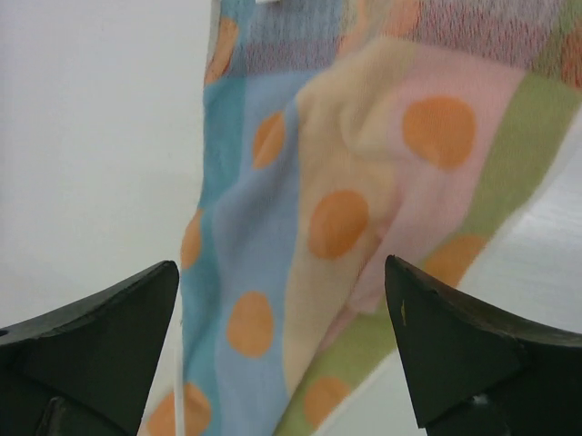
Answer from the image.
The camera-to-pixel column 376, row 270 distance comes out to 22.1 centimeters.
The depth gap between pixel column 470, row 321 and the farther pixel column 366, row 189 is 13.7 centimeters.
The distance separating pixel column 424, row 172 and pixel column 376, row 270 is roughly 6.5 centimeters.
